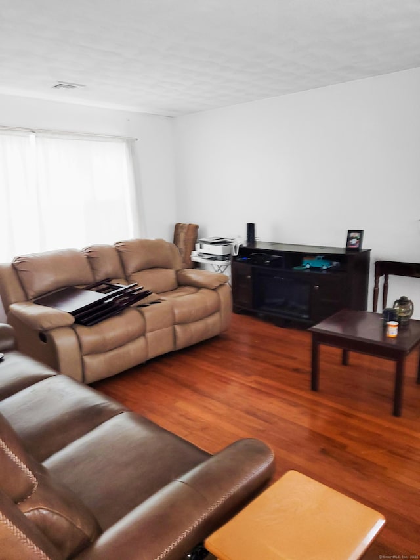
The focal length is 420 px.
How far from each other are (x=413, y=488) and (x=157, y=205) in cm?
431

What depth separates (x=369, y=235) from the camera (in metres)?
4.02

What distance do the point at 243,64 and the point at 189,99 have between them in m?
1.31

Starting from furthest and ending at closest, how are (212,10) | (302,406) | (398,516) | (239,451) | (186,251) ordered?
(186,251) → (302,406) → (212,10) → (398,516) → (239,451)

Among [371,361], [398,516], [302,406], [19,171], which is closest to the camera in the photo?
[398,516]

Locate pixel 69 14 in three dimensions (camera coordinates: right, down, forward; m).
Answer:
(-0.73, -1.38, 2.19)

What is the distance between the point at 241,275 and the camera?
4.52m

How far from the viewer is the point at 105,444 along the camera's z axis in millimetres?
1632

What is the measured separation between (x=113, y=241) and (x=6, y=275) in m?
1.82

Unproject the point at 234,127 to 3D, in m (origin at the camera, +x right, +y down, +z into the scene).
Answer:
(0.28, -1.76, 4.84)

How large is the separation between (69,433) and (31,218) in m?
3.02

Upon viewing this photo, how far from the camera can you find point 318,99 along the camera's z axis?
4.10m

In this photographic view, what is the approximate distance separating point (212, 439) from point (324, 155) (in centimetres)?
300

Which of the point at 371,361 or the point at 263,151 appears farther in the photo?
the point at 263,151

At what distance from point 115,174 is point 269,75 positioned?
213 cm

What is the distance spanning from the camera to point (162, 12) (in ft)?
7.23

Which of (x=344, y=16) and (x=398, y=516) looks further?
(x=344, y=16)

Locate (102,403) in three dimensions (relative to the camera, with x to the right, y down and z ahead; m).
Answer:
(-0.50, 0.57, 1.93)

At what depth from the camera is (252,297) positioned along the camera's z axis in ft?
14.7

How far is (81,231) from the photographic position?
15.2ft

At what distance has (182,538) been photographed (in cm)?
107

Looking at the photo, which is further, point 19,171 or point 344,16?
point 19,171

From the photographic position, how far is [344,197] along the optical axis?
13.5ft
